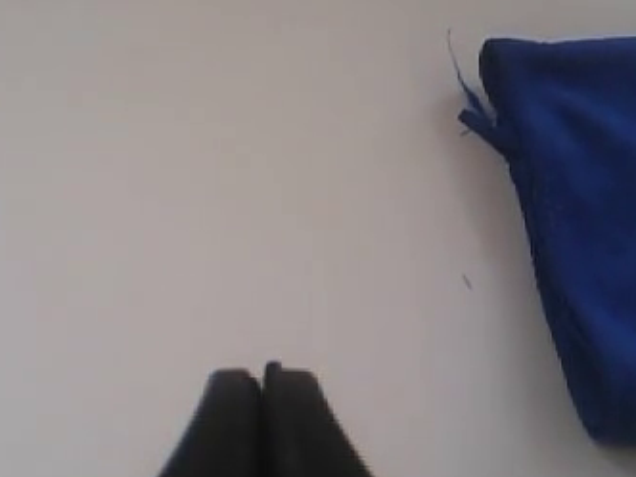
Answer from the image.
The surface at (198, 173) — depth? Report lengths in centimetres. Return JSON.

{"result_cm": 38.3}

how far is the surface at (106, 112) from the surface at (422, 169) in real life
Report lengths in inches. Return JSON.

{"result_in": 5.4}

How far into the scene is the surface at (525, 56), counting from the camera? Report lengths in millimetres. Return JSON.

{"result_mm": 408}

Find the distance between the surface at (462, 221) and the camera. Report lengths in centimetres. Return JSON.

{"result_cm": 38.0}

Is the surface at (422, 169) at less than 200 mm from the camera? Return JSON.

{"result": false}

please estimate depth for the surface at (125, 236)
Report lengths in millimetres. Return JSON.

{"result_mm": 363}

